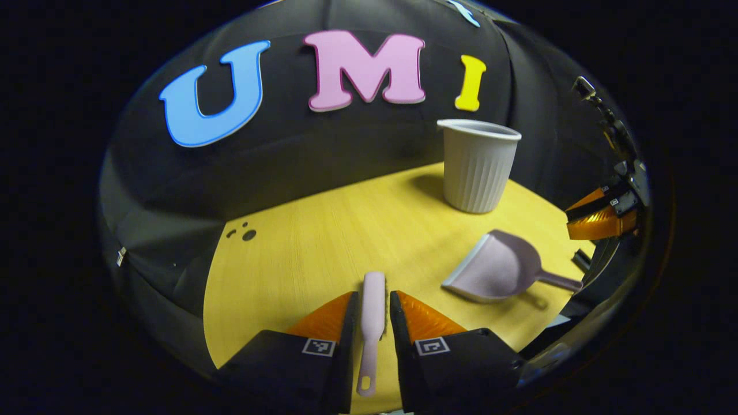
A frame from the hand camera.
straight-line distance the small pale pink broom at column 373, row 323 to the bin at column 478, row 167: 397 mm
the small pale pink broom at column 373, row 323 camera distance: 175 mm
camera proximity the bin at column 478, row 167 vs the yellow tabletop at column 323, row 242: the bin
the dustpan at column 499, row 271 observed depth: 285 mm
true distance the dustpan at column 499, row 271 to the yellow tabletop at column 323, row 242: 404 mm
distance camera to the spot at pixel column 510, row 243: 323 mm
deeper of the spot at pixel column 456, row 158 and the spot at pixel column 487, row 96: the spot at pixel column 487, row 96
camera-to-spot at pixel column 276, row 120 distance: 408 mm
